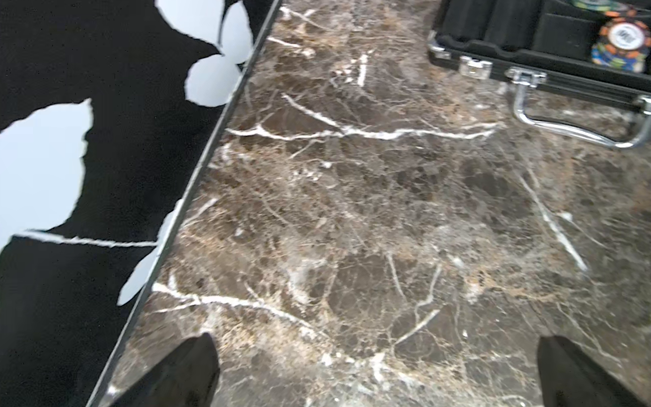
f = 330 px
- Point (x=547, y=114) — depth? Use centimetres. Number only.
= 27.9
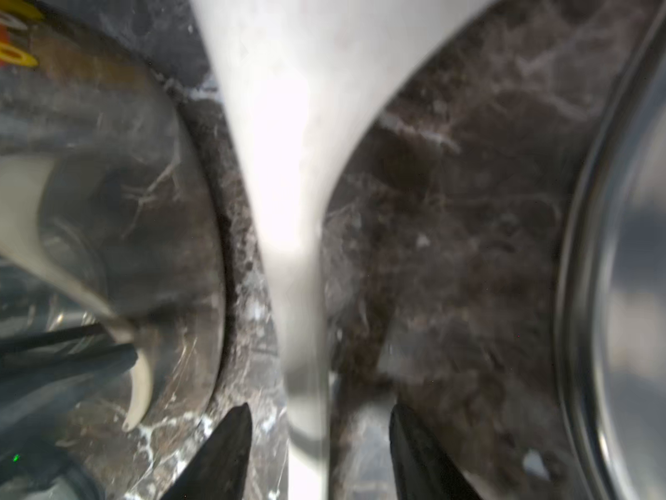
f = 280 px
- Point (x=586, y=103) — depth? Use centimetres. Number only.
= 7.1
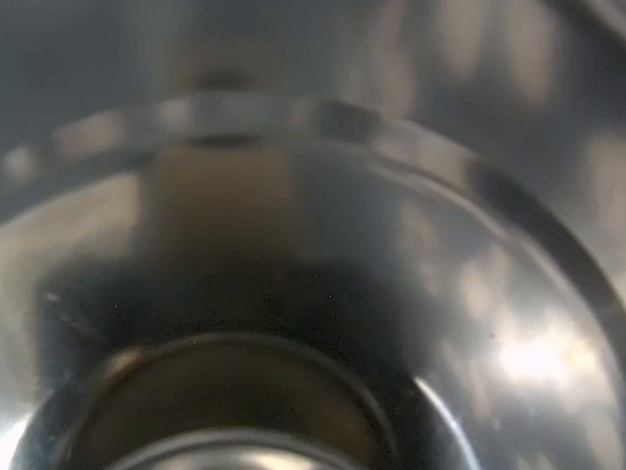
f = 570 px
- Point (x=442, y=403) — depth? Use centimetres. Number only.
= 9.8
